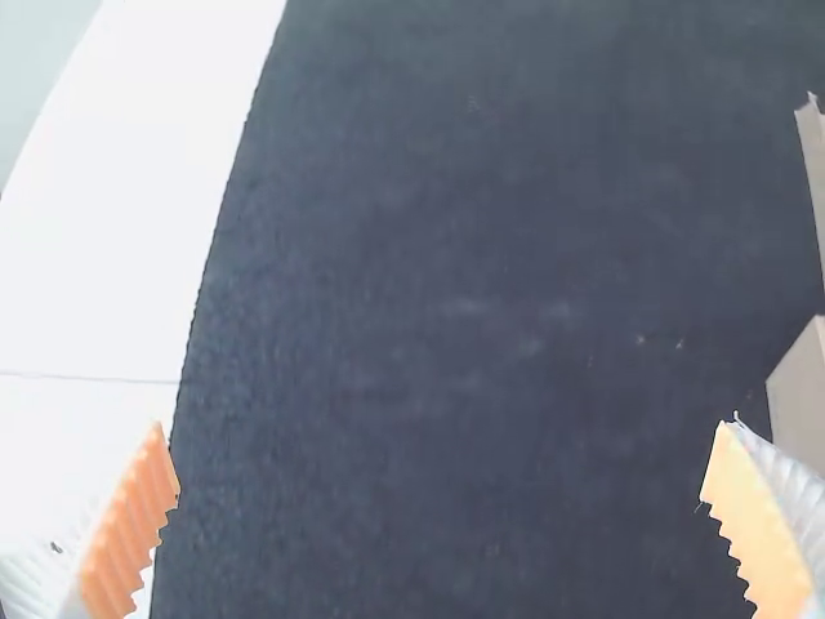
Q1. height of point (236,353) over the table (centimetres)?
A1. 0 centimeters.

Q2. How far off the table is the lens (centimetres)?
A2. 38 centimeters.

